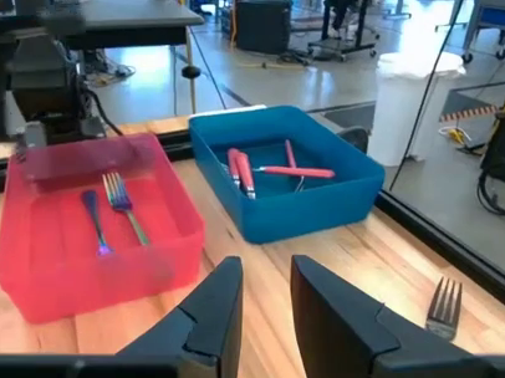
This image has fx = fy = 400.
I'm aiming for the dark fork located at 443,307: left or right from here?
right
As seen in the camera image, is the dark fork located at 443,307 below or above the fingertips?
below
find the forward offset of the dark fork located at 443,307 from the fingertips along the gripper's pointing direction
around 0.227 m
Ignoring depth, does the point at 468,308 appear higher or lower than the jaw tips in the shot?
lower
